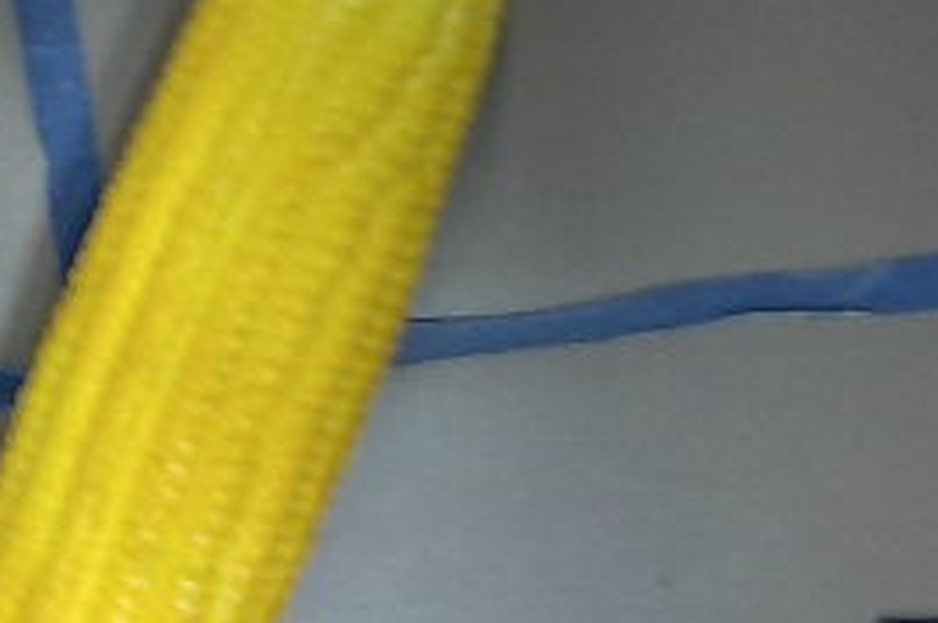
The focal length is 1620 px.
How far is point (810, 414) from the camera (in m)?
0.295
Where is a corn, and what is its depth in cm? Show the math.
Pixel: (246, 288)
Endpoints: (108, 190), (408, 315)
Apparent size = √((408 - 108)² + (315 - 190)²) = 325 px
Physical size ≈ 5.0 cm
Distance = focal length · physical size / apparent size = 1620 · 5.0 / 325 = 24.9 cm
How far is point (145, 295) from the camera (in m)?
0.242
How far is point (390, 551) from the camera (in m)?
0.301
